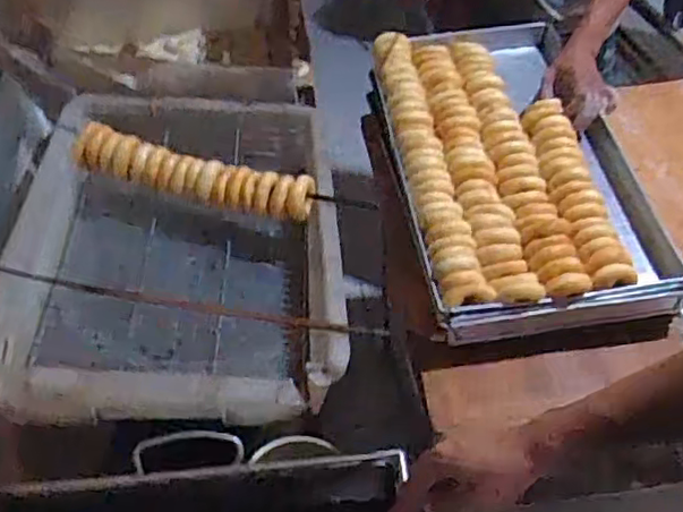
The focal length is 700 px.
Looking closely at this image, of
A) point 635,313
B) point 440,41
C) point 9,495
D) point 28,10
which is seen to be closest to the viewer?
point 9,495

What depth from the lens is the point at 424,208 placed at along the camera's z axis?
3.578ft

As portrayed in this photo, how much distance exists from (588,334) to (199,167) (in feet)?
2.252

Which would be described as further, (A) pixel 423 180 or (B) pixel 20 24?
(B) pixel 20 24

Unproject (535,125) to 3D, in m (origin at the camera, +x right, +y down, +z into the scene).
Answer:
(0.332, -0.224, 1.207)

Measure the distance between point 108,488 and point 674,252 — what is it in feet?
2.846

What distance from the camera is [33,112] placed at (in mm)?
1318

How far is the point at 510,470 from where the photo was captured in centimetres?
66.2

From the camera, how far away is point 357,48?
2.241 metres

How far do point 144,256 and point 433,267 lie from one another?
51.2 cm

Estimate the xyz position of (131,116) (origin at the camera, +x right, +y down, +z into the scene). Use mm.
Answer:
(-396, -264, 1339)

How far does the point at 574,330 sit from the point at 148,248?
0.715m

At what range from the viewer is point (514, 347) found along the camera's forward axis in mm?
1039

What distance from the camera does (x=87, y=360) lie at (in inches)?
41.06

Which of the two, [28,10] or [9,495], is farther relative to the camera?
[28,10]

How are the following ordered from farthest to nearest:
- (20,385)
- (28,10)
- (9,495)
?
(28,10) → (20,385) → (9,495)

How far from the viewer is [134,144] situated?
1.217 meters

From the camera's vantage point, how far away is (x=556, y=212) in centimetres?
108.2

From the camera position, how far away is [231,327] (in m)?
1.075

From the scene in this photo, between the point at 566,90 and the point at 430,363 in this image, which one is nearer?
the point at 430,363

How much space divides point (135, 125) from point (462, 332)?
0.754 m

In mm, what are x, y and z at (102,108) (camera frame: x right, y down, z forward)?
(-446, -275, 1323)

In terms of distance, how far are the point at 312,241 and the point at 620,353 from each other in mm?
520
